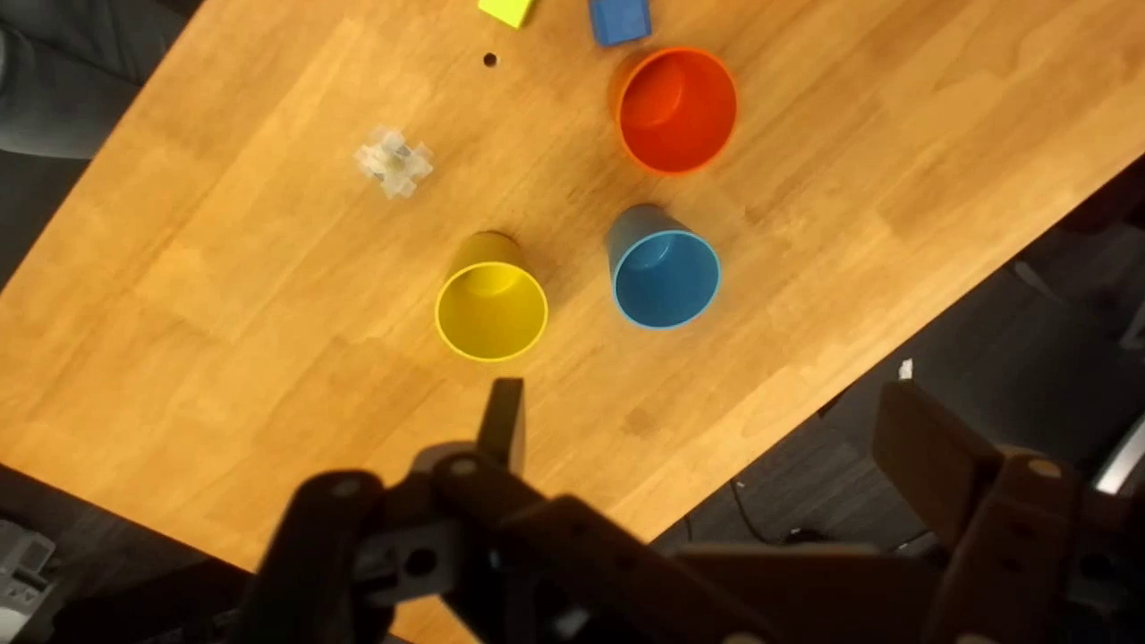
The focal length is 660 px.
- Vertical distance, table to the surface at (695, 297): 6.7 cm
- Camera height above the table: 48.6 cm
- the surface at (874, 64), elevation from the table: 0.0 cm
